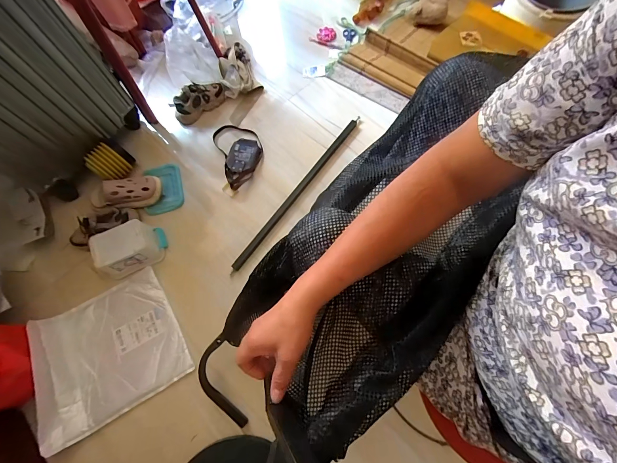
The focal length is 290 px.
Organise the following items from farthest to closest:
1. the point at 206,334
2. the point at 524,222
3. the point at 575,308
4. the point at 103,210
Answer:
the point at 103,210 → the point at 206,334 → the point at 524,222 → the point at 575,308

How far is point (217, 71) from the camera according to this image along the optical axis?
3.499 feet

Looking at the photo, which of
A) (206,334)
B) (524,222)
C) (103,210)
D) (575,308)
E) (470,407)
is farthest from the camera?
(103,210)

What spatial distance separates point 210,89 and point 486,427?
3.917 ft

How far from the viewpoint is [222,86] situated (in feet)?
3.572

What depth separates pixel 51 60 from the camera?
30.07 inches

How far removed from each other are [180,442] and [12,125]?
2.994 ft

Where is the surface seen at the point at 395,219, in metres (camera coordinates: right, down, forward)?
(0.093, -0.013, 0.312)

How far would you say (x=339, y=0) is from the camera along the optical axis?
50.29 inches

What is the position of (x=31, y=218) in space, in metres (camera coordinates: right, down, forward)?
(-0.895, -0.042, 0.944)

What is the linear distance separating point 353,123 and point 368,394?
2.956 feet

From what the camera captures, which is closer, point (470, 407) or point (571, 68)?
point (571, 68)

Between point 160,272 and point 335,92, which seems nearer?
point 160,272

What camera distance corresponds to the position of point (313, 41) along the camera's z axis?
123.6cm

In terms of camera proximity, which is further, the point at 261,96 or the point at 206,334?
the point at 261,96

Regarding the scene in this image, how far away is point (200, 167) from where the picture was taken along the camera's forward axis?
40.74 inches

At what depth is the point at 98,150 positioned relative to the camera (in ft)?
3.032

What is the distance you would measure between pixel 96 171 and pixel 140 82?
1.537ft

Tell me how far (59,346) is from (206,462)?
0.513m

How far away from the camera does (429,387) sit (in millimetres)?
376

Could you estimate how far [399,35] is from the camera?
3.804ft

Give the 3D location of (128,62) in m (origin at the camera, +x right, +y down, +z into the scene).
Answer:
(-0.719, -0.675, 1.166)

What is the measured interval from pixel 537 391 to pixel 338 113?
3.358ft
